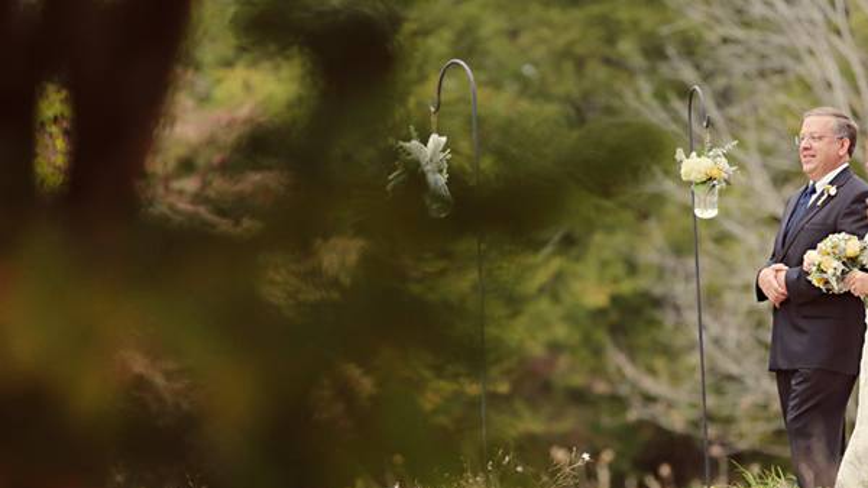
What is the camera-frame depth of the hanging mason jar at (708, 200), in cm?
1425.0
